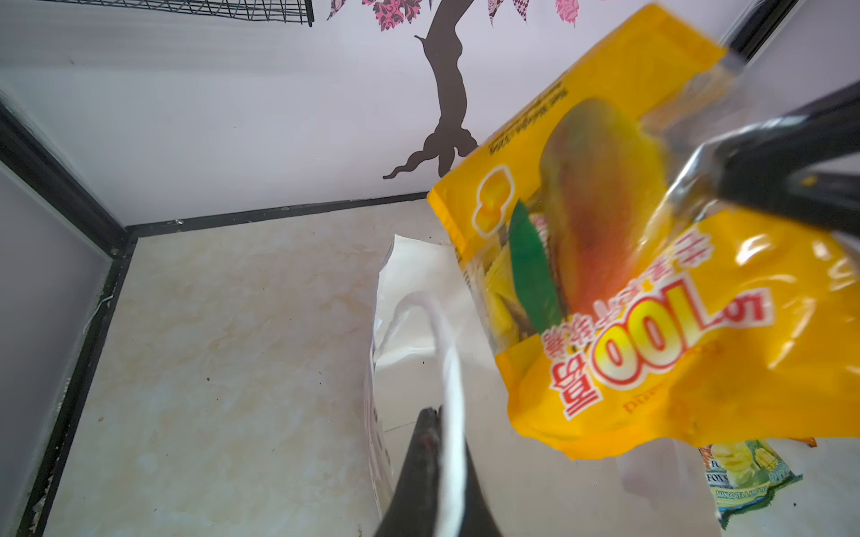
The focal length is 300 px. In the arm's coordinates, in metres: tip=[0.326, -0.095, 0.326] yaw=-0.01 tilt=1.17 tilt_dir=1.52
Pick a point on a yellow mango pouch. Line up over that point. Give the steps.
Yellow mango pouch: at (628, 297)
Spot straight below the gripper: (405, 498)
Gap right in the image ≈ 0.075 m
Gap up in the image ≈ 0.042 m
Image right, in the arm's axes = (cos(yaw), sin(yaw)) = (cos(-0.01), sin(-0.01)) = (1.000, -0.010)
Image up, in the arm's axes = (-sin(yaw), cos(yaw)) = (0.010, 1.000)
Move = gap right × image right + gap up × image up = 0.075 × (1.000, -0.010) + 0.042 × (0.010, 1.000) = (0.075, 0.041) m
New position = tip + move = (0.326, -0.095) + (0.075, 0.041) = (0.401, -0.054) m
Length of the move = √(0.075² + 0.041²) = 0.085 m
Lined up before moving (within 0.02 m)? 0.085 ≥ 0.02, so no
